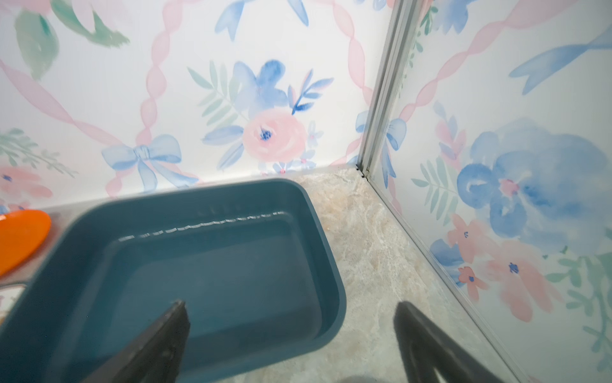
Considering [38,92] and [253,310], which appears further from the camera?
[38,92]

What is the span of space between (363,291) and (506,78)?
30.8cm

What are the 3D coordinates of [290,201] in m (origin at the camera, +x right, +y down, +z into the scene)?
(-0.003, 0.018, 0.396)

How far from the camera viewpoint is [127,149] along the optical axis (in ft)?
1.387

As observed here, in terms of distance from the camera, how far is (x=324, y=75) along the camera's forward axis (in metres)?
0.427

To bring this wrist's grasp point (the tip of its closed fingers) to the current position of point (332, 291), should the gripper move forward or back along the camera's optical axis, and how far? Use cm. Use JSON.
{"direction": "forward", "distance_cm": 16.4}

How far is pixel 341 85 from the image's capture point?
0.445m

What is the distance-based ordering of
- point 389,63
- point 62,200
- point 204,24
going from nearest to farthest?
point 204,24
point 389,63
point 62,200

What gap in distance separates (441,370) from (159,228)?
0.411 m

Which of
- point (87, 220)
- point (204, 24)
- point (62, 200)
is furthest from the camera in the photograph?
point (62, 200)

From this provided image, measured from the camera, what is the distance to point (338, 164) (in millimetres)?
564

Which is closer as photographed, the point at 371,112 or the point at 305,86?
the point at 305,86

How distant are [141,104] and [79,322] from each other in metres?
0.321

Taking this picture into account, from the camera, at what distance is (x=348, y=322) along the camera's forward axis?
286 millimetres

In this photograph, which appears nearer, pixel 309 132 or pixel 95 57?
pixel 95 57

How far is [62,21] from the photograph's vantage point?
303 millimetres

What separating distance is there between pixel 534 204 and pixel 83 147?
2.269 feet

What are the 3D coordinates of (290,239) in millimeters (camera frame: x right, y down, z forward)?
(-4, 78, 371)

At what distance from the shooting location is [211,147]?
46.0 cm

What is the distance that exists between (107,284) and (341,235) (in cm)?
36.5

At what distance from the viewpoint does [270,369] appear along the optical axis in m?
0.250

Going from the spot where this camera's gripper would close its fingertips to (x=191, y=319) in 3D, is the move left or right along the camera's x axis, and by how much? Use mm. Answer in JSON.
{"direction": "left", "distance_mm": 44}

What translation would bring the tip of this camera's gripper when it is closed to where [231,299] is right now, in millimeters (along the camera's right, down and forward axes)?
(-85, 89, 203)

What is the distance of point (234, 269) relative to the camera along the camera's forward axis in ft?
1.081

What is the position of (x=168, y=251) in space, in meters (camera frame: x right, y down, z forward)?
(-0.201, 0.090, 0.349)

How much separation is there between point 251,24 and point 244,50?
0.123 feet

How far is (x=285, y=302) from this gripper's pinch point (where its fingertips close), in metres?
0.223
